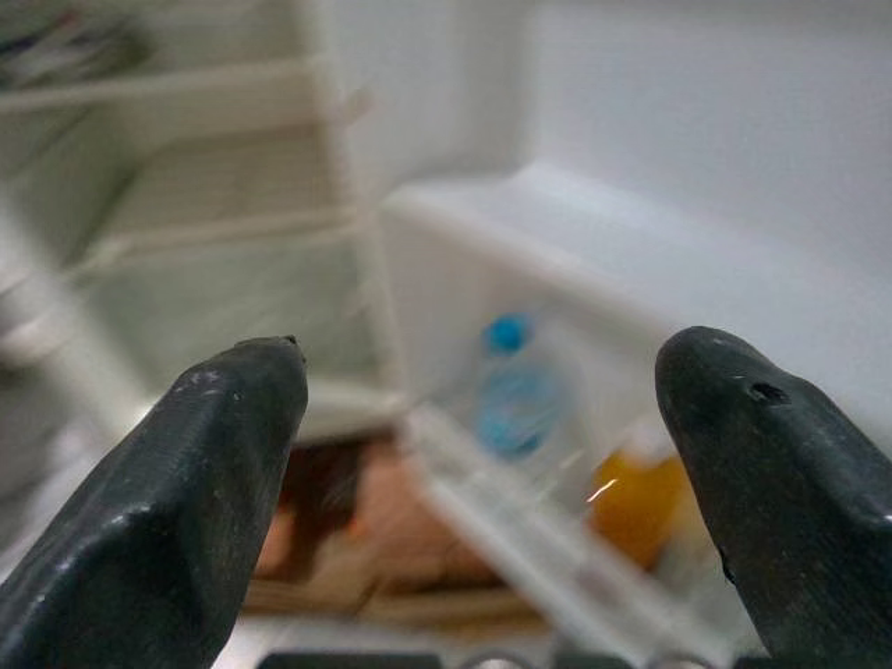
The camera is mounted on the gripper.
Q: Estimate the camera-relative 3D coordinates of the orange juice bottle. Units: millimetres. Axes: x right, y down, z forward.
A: 125, 103, 373
